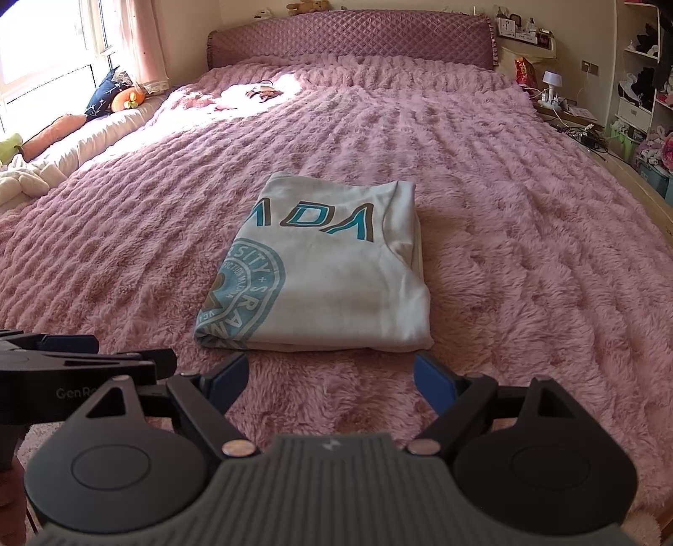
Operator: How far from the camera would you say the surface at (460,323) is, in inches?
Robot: 11 in.
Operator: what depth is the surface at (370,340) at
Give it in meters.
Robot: 0.27 m.
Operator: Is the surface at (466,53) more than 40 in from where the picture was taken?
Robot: Yes.
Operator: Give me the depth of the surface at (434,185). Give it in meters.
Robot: 0.51 m.
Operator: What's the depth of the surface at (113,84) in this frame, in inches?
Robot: 48 in.
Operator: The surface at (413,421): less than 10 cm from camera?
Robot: No.
